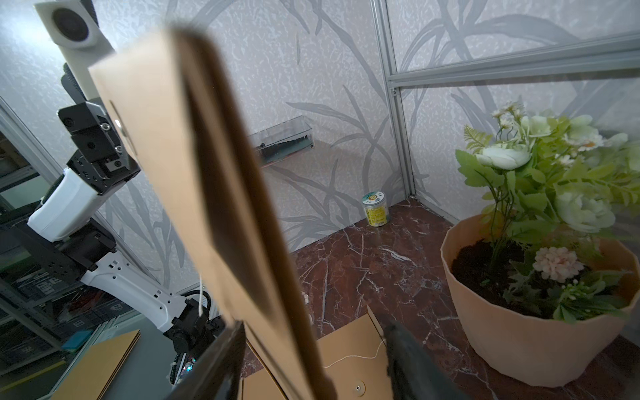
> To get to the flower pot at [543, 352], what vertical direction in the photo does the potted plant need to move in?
Down
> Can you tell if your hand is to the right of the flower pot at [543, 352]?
No
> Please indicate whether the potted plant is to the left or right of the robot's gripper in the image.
Right
